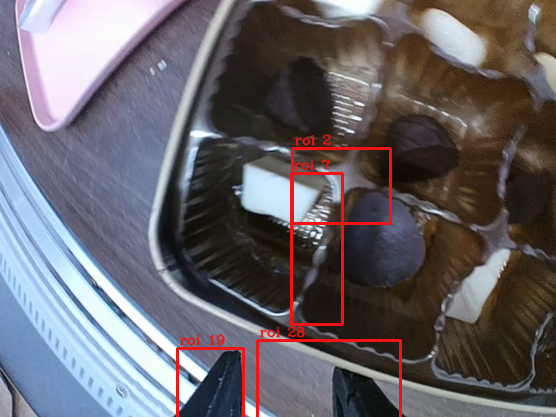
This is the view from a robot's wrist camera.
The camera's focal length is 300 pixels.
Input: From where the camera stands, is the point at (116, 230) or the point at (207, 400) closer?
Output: the point at (207, 400)
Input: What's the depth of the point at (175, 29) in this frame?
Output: 13.4 cm
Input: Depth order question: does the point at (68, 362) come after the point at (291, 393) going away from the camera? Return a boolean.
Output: true
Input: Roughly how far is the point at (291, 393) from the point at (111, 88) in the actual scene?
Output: 20.4 cm
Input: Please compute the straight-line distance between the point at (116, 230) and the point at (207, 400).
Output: 12.6 cm
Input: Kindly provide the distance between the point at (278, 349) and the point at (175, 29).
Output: 17.9 cm
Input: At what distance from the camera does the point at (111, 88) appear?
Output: 14.8 cm
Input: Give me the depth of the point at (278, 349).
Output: 13.7 cm
